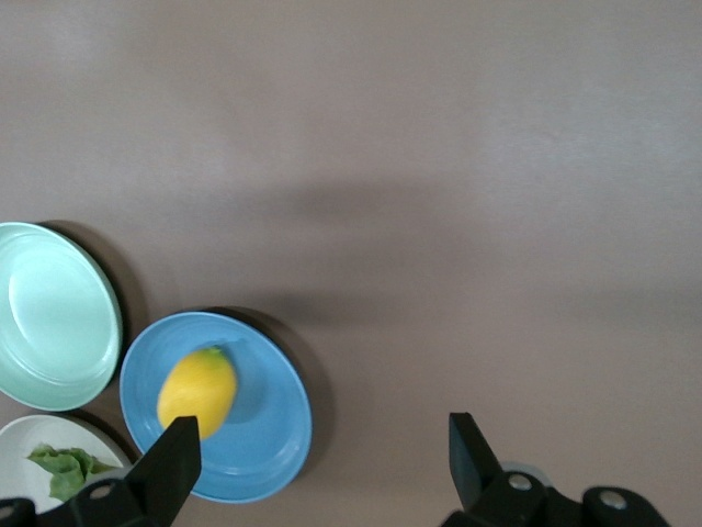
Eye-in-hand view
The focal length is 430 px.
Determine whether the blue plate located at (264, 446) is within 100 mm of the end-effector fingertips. No
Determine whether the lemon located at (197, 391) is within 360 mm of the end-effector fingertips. Yes
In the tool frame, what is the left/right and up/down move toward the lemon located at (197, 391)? 121 mm left, 71 mm down
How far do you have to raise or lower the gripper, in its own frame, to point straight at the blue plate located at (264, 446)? 146 mm down
